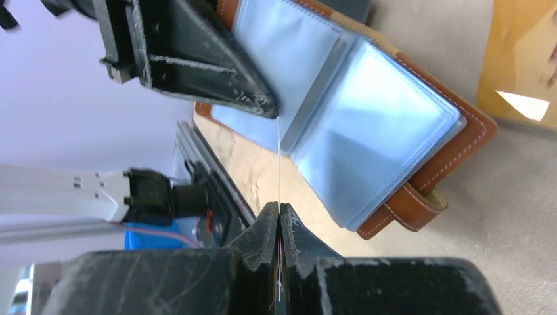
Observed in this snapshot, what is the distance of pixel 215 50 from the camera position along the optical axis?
15.1cm

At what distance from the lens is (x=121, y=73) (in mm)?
163

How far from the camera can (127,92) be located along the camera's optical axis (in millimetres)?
651

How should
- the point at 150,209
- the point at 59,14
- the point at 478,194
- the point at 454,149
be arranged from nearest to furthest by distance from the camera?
the point at 454,149, the point at 478,194, the point at 59,14, the point at 150,209

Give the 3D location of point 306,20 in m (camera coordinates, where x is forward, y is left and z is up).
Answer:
(0.133, -0.011, 0.066)

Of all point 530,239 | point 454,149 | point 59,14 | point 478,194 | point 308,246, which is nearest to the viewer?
point 308,246

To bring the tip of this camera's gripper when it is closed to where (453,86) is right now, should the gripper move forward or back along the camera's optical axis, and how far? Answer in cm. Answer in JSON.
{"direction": "forward", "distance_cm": 2.8}

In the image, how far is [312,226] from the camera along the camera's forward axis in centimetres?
29.3

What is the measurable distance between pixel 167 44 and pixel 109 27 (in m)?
0.030

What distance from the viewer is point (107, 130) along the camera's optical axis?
26.29 inches

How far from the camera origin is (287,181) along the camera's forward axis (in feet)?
1.088

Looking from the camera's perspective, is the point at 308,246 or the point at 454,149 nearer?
the point at 308,246

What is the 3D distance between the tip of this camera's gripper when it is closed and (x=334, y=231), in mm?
134

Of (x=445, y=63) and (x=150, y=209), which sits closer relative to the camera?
(x=445, y=63)

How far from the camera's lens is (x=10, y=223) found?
2.083ft

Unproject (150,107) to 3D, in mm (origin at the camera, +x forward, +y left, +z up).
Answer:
(693, 325, 131)

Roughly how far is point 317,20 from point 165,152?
716 millimetres

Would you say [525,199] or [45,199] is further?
[45,199]

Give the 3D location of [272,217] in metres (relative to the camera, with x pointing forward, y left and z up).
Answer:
(0.116, 0.004, -0.023)

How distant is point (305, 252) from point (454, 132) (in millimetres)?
72

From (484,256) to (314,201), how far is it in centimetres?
15.3

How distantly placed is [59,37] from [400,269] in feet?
2.401

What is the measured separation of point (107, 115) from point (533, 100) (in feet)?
2.441

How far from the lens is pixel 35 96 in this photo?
57.2 centimetres

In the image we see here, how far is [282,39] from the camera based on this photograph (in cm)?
14.3

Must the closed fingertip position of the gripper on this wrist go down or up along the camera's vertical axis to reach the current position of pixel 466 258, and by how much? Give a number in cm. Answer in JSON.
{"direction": "down", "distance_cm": 3.2}

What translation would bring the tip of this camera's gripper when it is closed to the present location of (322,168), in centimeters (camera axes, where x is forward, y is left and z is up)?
(1.1, -2.3, 2.2)
